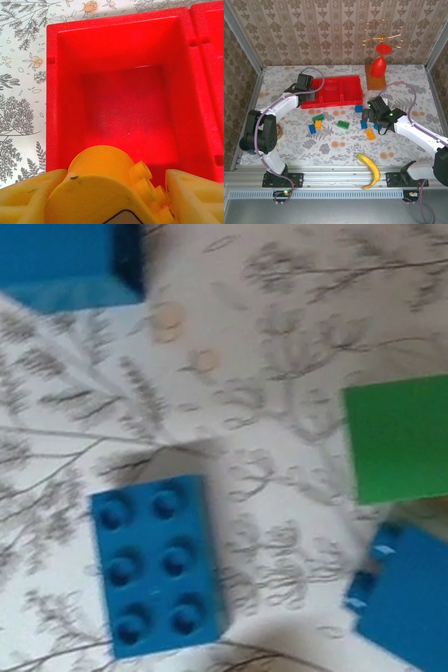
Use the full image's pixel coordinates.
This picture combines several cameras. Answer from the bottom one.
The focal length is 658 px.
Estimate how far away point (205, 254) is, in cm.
22.0
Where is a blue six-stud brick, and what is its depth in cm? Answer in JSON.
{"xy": [158, 563], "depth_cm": 18.4}
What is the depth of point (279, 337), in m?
0.214
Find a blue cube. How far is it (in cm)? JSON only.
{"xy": [61, 241], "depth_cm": 19.2}
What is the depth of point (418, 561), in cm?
16.8
